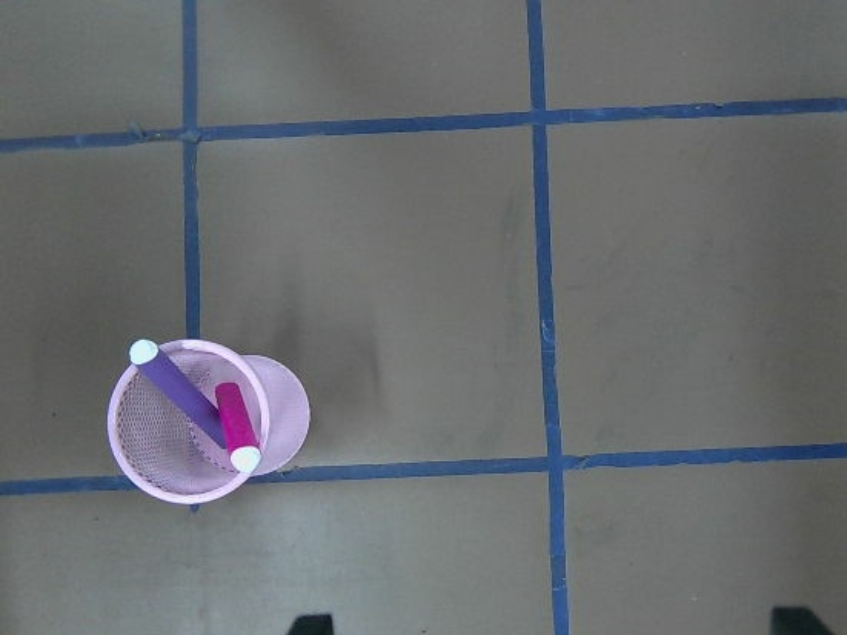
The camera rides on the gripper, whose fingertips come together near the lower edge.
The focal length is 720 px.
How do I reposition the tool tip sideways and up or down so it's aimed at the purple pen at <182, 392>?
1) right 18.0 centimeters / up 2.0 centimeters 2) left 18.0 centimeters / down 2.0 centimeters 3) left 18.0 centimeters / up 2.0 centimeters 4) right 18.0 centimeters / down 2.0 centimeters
3) left 18.0 centimeters / up 2.0 centimeters
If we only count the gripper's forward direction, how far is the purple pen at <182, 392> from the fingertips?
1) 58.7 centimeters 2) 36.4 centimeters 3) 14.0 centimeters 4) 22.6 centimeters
4) 22.6 centimeters
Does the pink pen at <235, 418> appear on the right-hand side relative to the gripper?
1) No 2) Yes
1) No
